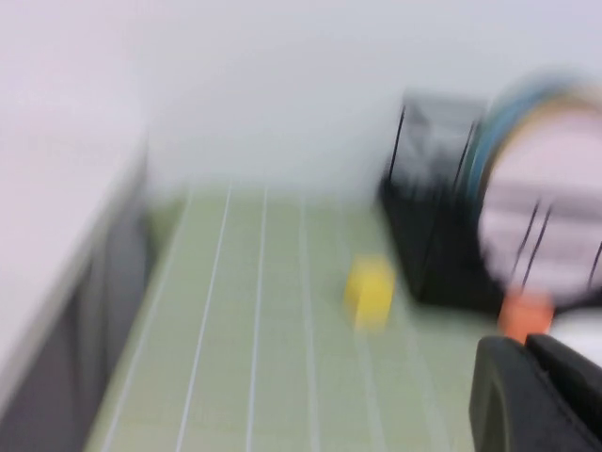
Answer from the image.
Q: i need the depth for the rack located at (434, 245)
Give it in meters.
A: 0.606 meters
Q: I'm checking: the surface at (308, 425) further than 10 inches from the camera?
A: yes
